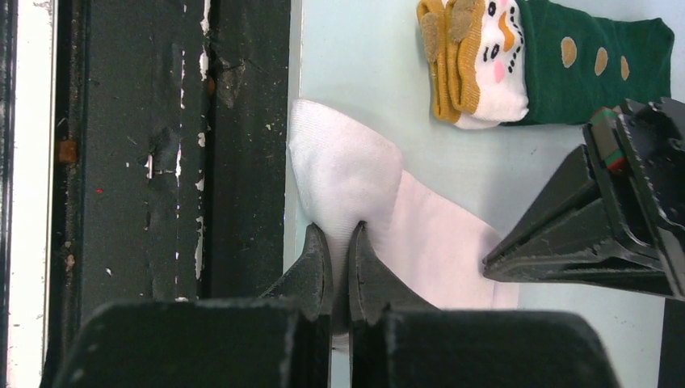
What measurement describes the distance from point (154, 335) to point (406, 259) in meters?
0.157

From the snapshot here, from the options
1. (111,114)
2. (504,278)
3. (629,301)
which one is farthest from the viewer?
(629,301)

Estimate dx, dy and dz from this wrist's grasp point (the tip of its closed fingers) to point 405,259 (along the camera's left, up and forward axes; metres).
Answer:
(-0.033, -0.017, 0.030)

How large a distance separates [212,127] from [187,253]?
0.059m

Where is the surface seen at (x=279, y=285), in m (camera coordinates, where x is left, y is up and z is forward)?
(0.016, -0.023, 0.086)

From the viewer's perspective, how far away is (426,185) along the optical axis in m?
0.195

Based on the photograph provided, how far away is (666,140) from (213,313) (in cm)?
15.6

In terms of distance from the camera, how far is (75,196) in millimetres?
123

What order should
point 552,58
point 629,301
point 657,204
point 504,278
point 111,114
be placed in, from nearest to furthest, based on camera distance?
point 657,204
point 111,114
point 504,278
point 552,58
point 629,301

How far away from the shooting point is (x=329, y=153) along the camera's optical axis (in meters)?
0.137

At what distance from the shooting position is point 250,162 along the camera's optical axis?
167mm

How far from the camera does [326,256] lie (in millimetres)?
106

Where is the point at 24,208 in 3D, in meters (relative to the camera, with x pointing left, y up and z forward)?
(0.106, -0.005, 0.114)

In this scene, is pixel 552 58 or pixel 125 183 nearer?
pixel 125 183

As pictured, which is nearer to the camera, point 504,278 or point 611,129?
point 611,129

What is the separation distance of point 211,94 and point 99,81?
44mm

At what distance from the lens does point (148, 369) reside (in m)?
0.030

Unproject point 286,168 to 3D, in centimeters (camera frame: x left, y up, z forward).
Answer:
(2.9, 1.3, 17.2)

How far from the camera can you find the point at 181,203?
0.448ft

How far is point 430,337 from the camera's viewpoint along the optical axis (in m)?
0.032

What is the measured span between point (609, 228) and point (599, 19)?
216 mm

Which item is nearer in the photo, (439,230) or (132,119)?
(132,119)

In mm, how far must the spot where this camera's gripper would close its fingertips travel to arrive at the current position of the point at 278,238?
39

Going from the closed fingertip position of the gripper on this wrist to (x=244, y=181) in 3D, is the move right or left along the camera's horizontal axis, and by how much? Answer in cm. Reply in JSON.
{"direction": "left", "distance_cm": 4.7}

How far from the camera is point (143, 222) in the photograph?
0.131 meters

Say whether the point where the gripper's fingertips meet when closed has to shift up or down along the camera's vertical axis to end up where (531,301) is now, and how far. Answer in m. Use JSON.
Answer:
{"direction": "down", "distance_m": 0.057}

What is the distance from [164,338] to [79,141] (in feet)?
0.408
